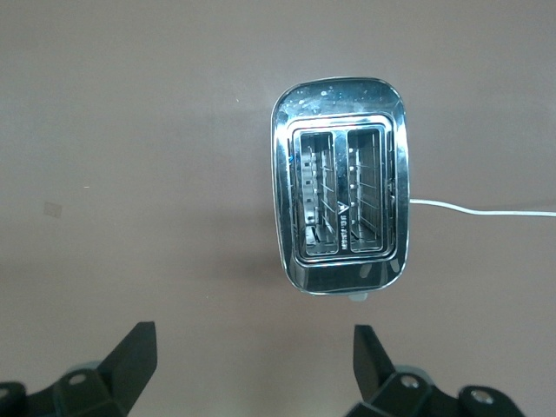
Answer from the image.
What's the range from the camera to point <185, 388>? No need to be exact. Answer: Roughly 62 centimeters from the viewpoint.
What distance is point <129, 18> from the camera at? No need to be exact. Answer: Roughly 52 centimeters from the viewpoint.
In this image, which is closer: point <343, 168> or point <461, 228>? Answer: It looks like point <343, 168> is nearer.
